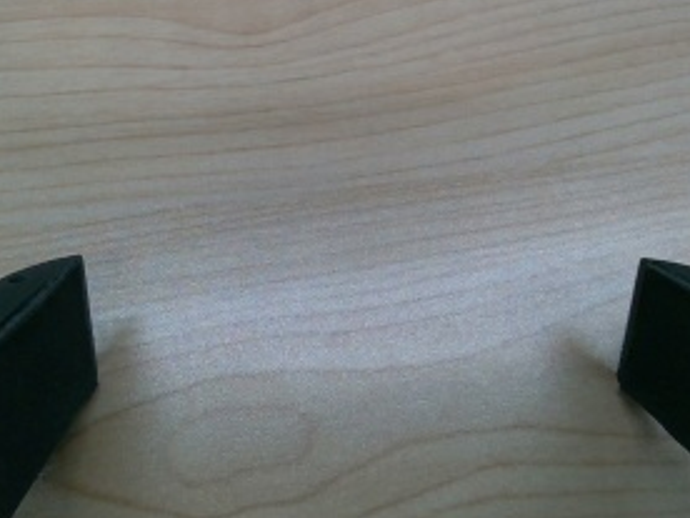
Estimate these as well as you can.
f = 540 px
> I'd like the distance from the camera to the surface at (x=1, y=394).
0.060 m
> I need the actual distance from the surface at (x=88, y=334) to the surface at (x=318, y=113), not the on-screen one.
0.070 m
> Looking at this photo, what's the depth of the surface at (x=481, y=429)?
0.096 m
